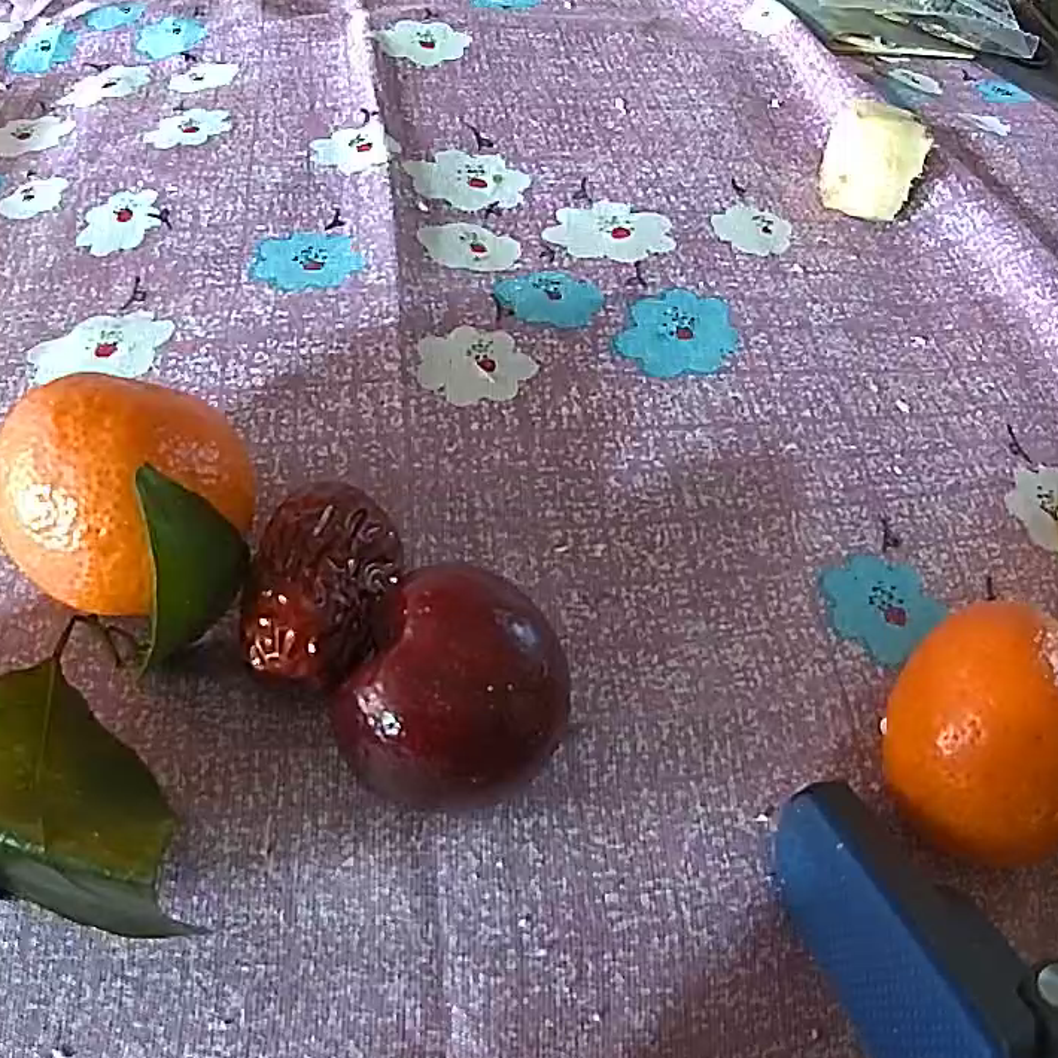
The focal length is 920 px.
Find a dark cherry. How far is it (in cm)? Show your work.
Location: (459, 705)
Opposite edges: (401, 802), (516, 587)
Span in pixels = sqrt((516 - 401)**2 + (802 - 587)**2) = 244 px
True span ~ 2.8 cm
Depth = focal length * true span / span in pixels = 920 * 2.8 / 244 = 10.6 cm
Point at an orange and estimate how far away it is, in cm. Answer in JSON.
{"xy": [70, 443], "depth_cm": 10.5}
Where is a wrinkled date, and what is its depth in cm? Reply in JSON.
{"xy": [327, 558], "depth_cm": 11.4}
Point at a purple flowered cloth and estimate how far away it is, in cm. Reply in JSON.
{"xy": [435, 175], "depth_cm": 19.1}
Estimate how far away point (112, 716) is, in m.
0.118
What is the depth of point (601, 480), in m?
0.142
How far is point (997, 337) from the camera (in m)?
0.166
